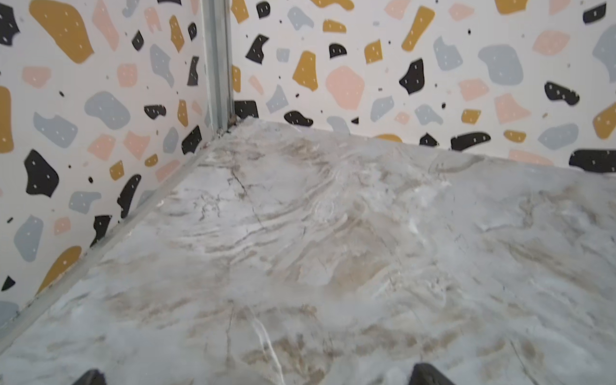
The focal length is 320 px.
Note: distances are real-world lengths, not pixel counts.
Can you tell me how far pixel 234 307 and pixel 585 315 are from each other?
26.2 centimetres

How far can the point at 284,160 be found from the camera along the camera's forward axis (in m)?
0.43

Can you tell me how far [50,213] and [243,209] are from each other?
186mm

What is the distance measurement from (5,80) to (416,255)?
0.37 meters

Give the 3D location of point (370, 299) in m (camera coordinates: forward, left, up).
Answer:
(0.262, -0.046, -0.079)

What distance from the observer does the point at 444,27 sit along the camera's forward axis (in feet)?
1.44

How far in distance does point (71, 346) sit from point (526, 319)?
0.33 metres

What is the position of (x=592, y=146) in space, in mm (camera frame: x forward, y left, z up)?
(472, -351, 53)

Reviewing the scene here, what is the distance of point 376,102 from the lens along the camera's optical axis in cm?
49.9

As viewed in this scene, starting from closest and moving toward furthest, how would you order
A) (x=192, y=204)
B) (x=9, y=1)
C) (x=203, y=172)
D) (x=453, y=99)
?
(x=9, y=1), (x=192, y=204), (x=203, y=172), (x=453, y=99)

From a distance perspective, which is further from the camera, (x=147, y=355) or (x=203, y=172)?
(x=203, y=172)

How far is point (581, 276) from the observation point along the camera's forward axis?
1.009 ft

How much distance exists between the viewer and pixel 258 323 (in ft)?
0.76

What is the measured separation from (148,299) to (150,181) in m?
0.21

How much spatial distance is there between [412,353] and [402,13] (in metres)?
0.38

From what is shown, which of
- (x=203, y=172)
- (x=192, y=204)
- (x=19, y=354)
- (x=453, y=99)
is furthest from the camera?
(x=453, y=99)

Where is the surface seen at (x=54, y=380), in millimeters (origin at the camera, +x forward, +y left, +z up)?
(181, 161, -113)

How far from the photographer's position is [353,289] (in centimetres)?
26.8

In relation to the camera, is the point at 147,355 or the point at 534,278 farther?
the point at 534,278

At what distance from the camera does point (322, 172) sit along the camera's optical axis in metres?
0.41

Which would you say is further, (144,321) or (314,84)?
(314,84)

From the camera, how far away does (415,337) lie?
0.787 ft

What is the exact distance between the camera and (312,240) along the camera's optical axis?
1.013 ft
